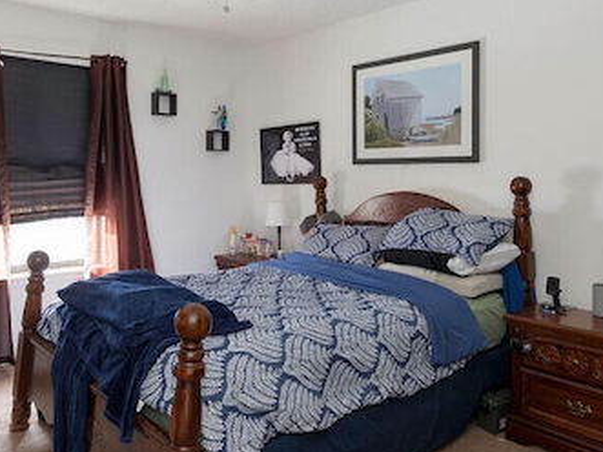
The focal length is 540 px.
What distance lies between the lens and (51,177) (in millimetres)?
3721

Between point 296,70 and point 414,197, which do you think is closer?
point 414,197

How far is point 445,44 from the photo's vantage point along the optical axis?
3.63 metres

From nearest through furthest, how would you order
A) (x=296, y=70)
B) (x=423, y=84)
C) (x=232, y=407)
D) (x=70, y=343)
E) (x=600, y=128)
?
(x=232, y=407) → (x=70, y=343) → (x=600, y=128) → (x=423, y=84) → (x=296, y=70)

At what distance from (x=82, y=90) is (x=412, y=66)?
238 cm

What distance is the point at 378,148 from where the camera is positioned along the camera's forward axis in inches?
159

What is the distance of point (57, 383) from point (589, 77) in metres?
3.09

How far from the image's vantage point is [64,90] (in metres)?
3.72

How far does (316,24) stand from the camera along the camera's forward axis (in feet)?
14.0

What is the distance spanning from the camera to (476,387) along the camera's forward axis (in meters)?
2.98

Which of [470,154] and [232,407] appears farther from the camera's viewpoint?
[470,154]

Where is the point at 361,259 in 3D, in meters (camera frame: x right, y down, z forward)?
(0.35, 0.20, 3.48)

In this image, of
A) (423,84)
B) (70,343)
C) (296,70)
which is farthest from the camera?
(296,70)

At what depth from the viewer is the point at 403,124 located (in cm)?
387

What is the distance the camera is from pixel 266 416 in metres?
1.88

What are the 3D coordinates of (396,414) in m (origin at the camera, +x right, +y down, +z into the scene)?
(0.39, 0.80, 2.46)

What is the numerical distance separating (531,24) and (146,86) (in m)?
2.71

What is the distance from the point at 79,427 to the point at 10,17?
2.81 meters

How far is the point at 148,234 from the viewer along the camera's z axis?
13.8 feet

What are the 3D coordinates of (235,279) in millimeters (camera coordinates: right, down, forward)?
(-390, 305, 3107)

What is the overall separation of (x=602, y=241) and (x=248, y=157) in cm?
284

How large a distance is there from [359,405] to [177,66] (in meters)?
3.21

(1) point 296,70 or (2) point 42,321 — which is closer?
(2) point 42,321
